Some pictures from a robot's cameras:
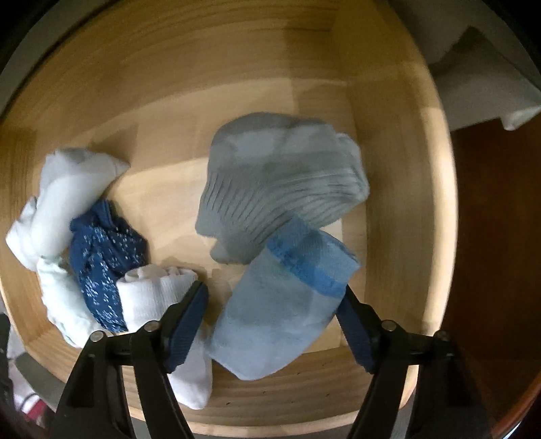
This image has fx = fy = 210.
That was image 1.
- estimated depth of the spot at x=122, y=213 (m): 0.12
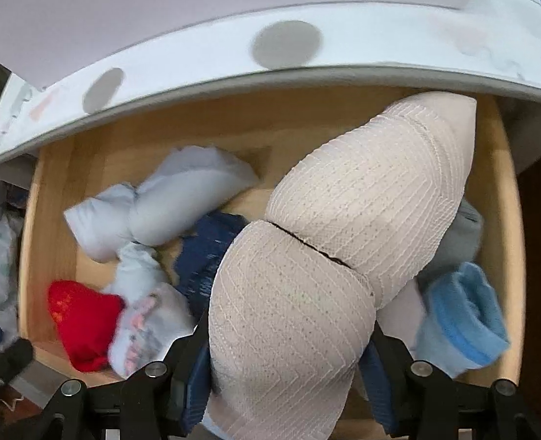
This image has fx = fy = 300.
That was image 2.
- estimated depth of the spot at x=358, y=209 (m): 0.08
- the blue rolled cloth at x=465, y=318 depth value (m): 0.12
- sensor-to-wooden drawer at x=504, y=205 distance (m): 0.14
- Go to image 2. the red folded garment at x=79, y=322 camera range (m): 0.18
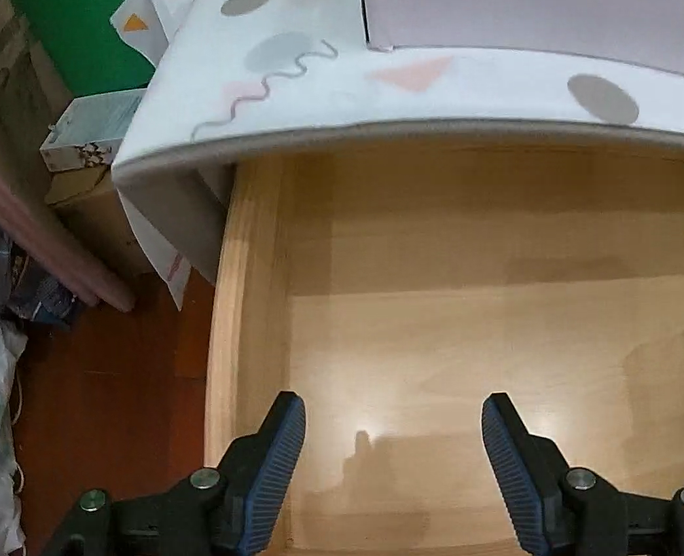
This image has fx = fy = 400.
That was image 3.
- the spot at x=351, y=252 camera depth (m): 0.27
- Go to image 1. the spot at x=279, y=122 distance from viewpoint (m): 0.11
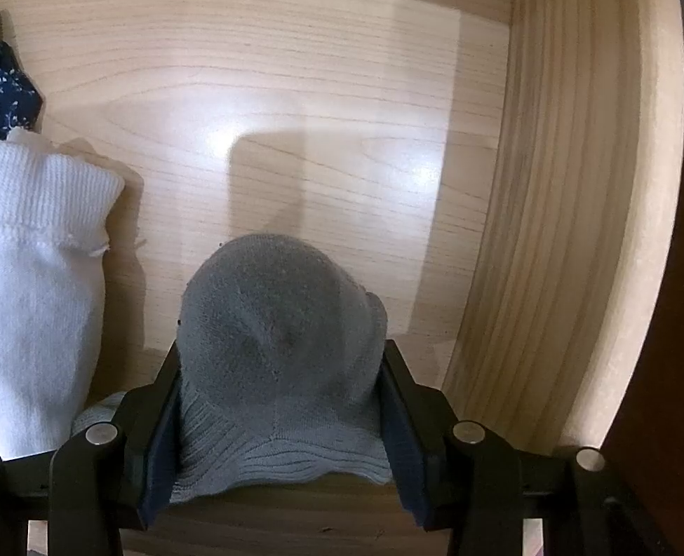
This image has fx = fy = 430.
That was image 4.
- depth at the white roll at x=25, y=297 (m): 0.09
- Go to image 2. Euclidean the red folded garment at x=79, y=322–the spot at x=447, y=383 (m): 0.23
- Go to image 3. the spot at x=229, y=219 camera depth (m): 0.21
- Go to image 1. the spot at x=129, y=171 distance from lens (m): 0.12
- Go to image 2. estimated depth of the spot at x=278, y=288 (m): 0.08
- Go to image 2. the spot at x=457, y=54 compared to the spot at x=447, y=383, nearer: spot at x=447, y=383
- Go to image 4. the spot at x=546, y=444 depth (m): 0.09
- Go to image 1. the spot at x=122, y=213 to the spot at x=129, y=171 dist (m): 0.03
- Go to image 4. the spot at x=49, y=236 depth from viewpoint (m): 0.10
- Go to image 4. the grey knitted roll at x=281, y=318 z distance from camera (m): 0.10
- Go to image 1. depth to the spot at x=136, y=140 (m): 0.12
